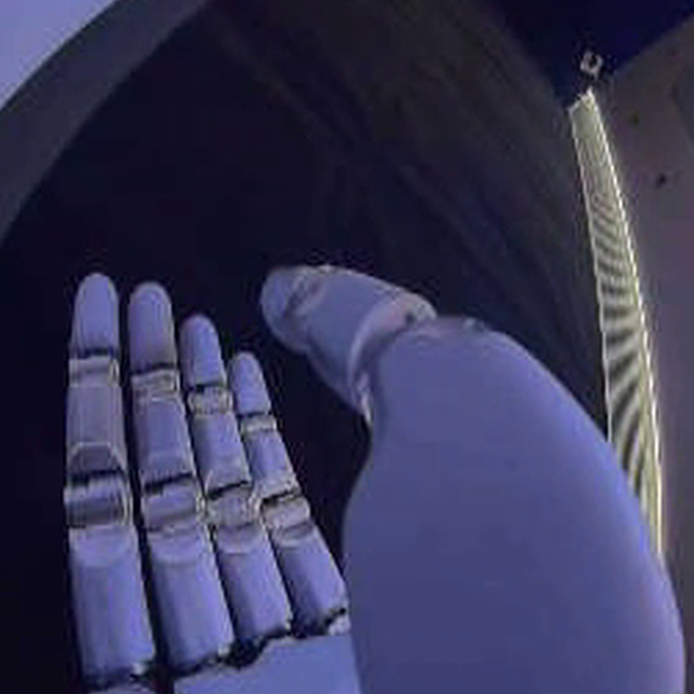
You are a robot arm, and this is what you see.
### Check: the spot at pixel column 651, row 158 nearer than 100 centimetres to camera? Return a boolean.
False

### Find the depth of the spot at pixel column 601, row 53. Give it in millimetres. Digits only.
2268

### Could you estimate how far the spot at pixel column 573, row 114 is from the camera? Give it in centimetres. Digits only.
266.1

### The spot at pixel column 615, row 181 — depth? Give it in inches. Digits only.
84.2

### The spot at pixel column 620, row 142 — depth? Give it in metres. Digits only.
2.159

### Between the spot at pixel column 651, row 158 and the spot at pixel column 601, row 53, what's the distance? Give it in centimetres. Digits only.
94.8

